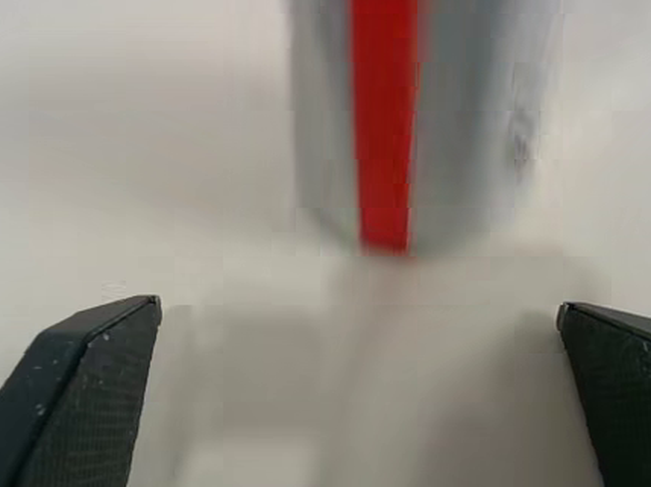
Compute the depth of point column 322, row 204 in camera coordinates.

4.7 in

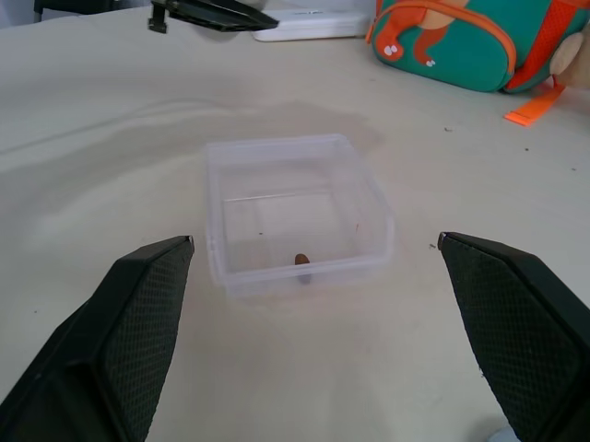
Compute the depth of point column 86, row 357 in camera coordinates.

2.2 in

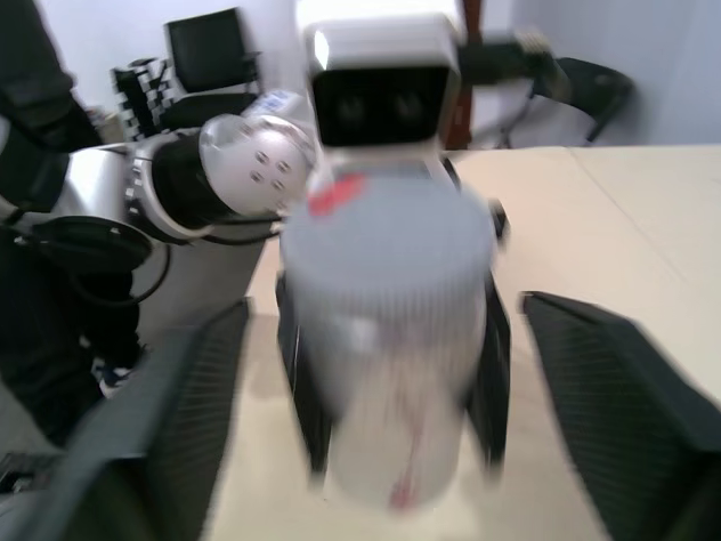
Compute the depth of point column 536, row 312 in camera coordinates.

3.7 in

